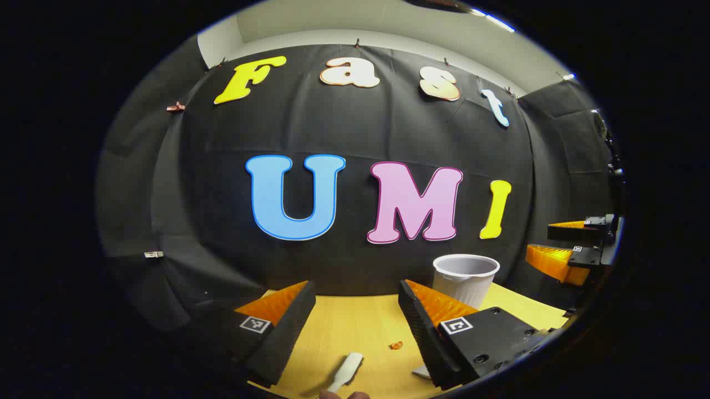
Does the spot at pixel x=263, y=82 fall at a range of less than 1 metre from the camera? yes
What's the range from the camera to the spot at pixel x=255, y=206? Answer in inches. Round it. 18 inches
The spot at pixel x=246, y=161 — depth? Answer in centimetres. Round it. 45 centimetres
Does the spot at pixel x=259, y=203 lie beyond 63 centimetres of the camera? no
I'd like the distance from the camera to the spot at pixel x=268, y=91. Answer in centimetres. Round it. 42 centimetres
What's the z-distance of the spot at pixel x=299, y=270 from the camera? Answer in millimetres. 518 millimetres
